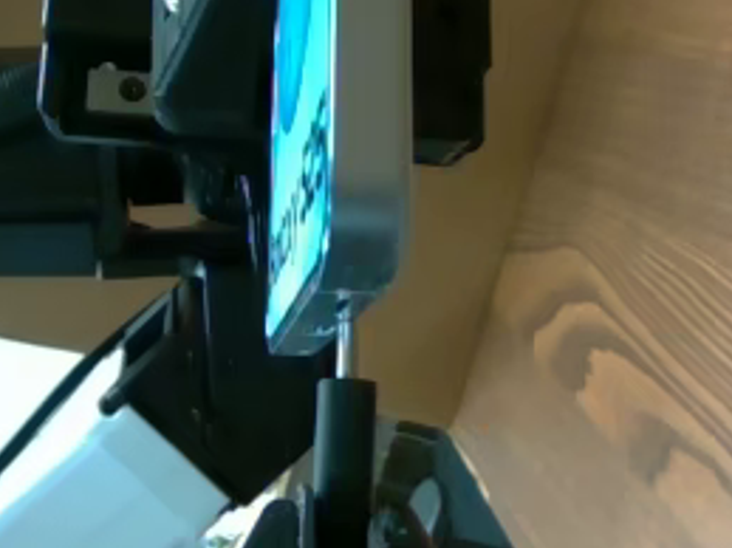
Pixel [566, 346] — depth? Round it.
Around 0.75 m.
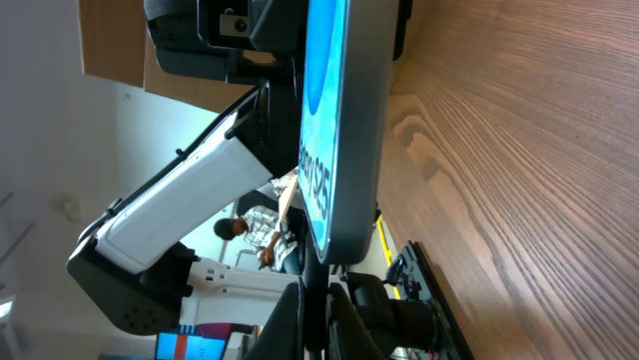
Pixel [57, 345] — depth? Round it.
Around 3.50 m.
